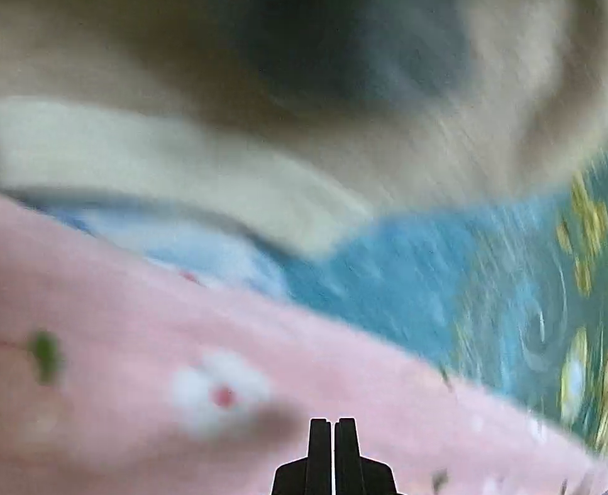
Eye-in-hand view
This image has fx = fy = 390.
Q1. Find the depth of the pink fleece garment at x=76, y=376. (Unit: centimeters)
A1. 11.8

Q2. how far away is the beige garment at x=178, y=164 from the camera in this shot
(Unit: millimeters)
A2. 145

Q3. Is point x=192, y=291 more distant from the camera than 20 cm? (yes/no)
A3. no

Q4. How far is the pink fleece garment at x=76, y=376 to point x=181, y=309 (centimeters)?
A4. 4.8

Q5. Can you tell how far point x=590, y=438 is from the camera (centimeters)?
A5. 33.2

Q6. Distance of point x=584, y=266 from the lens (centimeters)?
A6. 30.5

